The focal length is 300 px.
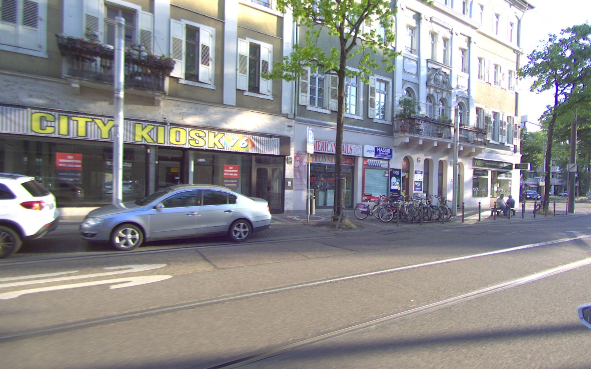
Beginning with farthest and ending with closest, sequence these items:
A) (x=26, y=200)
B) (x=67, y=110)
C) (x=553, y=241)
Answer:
(x=67, y=110) → (x=553, y=241) → (x=26, y=200)

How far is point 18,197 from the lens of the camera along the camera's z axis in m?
6.20

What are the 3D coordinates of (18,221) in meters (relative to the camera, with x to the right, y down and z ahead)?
(-5.66, 0.68, 6.14)

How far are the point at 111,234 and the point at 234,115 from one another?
7.67m

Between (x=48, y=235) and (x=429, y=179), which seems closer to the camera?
(x=48, y=235)

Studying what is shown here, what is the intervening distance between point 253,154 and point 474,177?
1947cm

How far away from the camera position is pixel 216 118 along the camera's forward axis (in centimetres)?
1280

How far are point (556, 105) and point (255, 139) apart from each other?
20980 mm

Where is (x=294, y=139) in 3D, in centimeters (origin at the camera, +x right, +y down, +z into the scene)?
(-16, -224, 1507)

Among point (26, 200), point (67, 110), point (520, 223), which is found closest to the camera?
point (26, 200)

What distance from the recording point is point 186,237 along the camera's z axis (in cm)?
826

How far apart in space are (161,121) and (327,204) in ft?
29.7

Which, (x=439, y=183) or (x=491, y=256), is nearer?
(x=491, y=256)

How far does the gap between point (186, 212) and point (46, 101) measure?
6760 millimetres

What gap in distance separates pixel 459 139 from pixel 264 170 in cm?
1363

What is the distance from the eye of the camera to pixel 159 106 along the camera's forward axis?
11643 millimetres

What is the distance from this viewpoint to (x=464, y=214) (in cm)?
1691

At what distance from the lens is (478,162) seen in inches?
936

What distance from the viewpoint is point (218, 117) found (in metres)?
12.8

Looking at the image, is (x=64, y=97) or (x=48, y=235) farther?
(x=64, y=97)

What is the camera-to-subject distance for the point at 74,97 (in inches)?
405

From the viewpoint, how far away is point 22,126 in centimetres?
949

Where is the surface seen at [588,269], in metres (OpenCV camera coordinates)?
(5.52, 1.52, 5.75)
